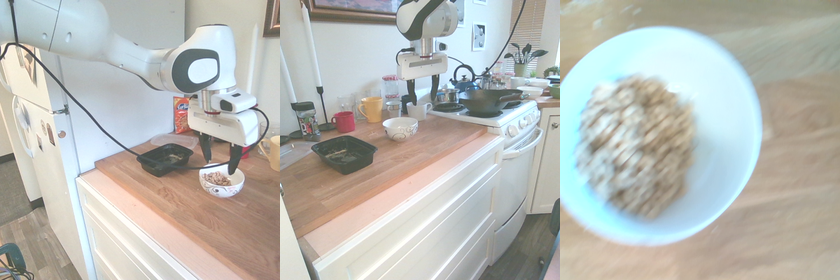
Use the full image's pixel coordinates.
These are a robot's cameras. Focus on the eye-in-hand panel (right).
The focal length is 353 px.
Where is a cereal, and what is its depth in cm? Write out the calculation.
Location: (635, 152)
Edge pixels: (626, 212), (645, 77)
Size in the image = √((645 - 626)² + (212 - 77)²) = 136 px
True size ≈ 10.6 cm
Depth = focal length · true size / size in the image = 353 · 10.6 / 136 = 27.5 cm
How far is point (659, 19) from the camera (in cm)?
31.5
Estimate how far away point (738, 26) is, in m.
0.318
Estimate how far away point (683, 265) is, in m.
0.283
